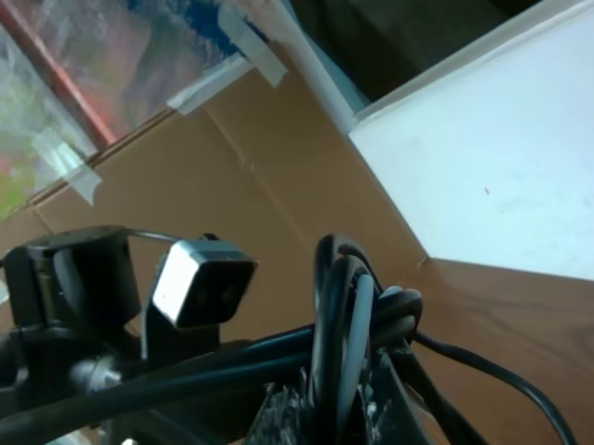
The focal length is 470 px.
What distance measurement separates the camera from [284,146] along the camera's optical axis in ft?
3.353

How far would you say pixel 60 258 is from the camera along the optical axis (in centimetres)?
28.0

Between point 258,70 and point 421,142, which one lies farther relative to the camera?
point 258,70

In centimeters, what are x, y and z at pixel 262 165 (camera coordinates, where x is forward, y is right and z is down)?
(101.0, -7.1, -12.3)

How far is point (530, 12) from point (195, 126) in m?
0.665

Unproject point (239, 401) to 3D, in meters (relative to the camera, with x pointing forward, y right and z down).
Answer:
(0.275, -0.033, 0.106)

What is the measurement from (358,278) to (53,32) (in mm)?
1021

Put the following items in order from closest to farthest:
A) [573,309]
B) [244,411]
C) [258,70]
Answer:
[244,411]
[573,309]
[258,70]

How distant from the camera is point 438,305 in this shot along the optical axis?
0.865 m

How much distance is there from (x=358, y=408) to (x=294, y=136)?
978mm

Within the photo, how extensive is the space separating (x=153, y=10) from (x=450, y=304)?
826 mm

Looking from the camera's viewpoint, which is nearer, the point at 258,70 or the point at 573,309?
the point at 573,309

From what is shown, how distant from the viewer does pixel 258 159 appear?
1.009 metres

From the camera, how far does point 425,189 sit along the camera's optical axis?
2.997ft

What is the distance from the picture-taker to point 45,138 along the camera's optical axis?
3.008ft

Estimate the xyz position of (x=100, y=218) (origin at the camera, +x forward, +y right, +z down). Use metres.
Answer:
(0.938, -0.384, -0.008)

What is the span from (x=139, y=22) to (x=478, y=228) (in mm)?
780

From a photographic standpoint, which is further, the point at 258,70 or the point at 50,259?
the point at 258,70

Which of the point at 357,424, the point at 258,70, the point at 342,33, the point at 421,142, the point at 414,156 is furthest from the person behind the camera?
the point at 258,70

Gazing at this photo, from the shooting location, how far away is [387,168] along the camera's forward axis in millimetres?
1000

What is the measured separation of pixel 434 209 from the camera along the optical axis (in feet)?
3.067

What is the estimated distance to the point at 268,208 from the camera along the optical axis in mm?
1012

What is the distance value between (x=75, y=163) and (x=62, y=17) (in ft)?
0.926
